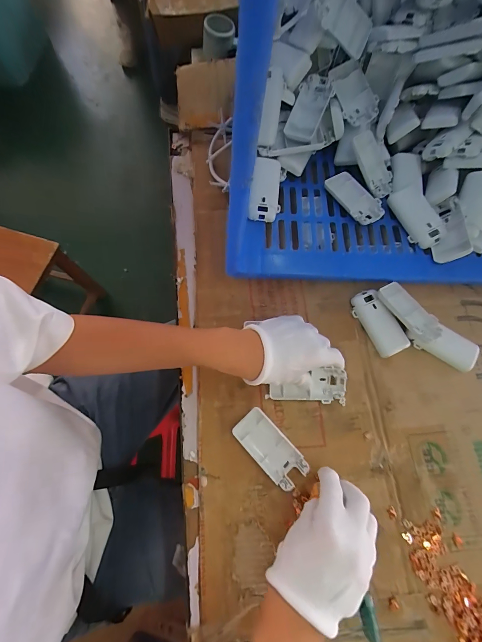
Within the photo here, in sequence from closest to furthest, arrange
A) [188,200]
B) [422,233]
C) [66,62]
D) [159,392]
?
[422,233] < [188,200] < [159,392] < [66,62]

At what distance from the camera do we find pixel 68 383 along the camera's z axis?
1.691 ft

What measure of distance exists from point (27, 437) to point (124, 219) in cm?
160.0

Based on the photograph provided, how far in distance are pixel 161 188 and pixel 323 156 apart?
1.373m

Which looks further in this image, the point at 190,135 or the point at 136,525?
the point at 190,135

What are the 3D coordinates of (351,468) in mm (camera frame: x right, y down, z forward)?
(135, 181, 362)

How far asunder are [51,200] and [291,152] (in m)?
1.639

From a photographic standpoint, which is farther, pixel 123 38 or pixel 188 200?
pixel 123 38

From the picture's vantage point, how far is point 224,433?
0.374m

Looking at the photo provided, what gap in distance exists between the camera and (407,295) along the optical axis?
41.5 cm

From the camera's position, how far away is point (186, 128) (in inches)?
20.80

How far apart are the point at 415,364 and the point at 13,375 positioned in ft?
1.548

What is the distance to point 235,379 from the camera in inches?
15.65

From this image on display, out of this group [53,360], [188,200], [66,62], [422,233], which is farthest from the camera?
[66,62]

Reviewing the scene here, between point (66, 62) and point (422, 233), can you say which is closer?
point (422, 233)

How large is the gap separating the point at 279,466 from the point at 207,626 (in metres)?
0.172

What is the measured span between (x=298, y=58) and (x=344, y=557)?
579 mm

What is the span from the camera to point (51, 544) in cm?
29.2

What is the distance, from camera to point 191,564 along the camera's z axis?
0.331 metres

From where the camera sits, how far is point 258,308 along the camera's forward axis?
1.411ft

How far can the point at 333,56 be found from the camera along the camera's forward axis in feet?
1.419

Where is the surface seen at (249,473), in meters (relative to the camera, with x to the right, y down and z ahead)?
(0.011, 0.187, 0.360)

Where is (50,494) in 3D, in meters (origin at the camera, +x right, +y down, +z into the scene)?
(-0.198, 0.180, 0.306)
